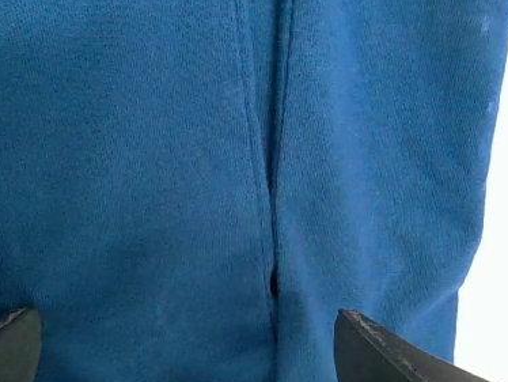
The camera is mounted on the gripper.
Is the gripper's aim off the blue t-shirt at (117,133) by no more than 30mm? Yes or no? Answer: No.
How far forward of the tool tip is the blue t-shirt at (117,133), along the tool axis (mm)? Just the number. Answer: 24
